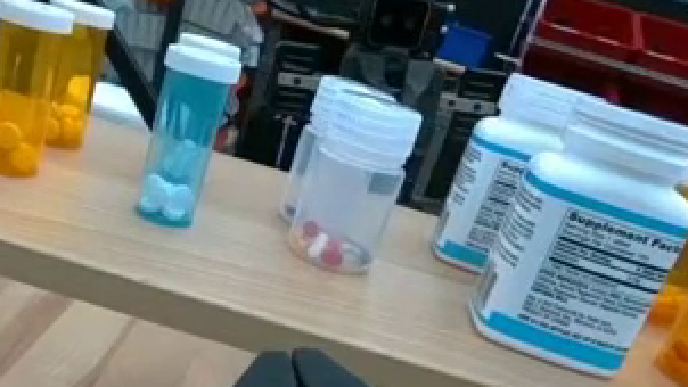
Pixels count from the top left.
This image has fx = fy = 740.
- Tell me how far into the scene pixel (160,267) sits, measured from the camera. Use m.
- 0.221 meters
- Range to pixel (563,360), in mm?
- 257 millimeters
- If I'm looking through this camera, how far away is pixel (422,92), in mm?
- 575 millimeters
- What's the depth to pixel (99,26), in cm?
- 28.5 centimeters
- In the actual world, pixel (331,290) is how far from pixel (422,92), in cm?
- 34.5 centimeters
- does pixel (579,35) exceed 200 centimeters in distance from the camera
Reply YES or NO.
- YES
